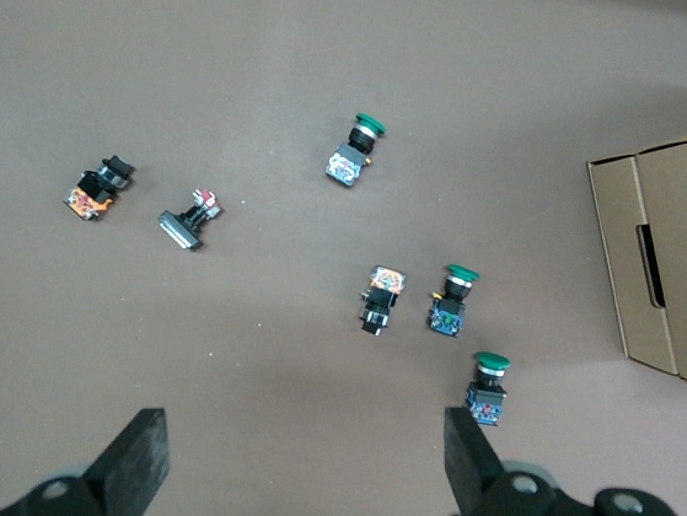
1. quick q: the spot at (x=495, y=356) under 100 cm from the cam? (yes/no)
yes
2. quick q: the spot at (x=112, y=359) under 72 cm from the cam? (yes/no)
yes
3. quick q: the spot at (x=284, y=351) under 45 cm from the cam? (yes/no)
no
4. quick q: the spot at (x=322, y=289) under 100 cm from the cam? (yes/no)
yes
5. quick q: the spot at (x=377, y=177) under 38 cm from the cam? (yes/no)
no
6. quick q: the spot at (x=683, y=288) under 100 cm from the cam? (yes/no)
yes
